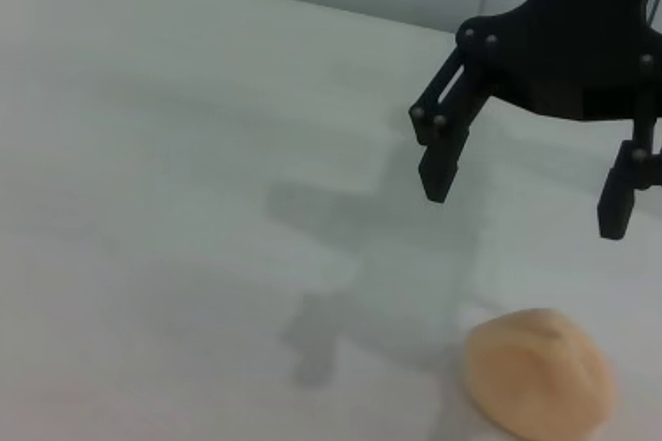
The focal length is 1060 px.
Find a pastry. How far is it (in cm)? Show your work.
Pixel: (540, 377)
Endpoints: (489, 420), (585, 333)
Size in the image = sqrt((585 - 489)^2 + (420 - 333)^2) = 130 px
Actual size: about 5.3 cm
Depth = focal length * actual size / size in the image = 1060 * 5.3 / 130 = 43.2 cm
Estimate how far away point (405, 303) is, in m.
0.514
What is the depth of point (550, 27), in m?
0.410
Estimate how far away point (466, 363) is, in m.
0.450
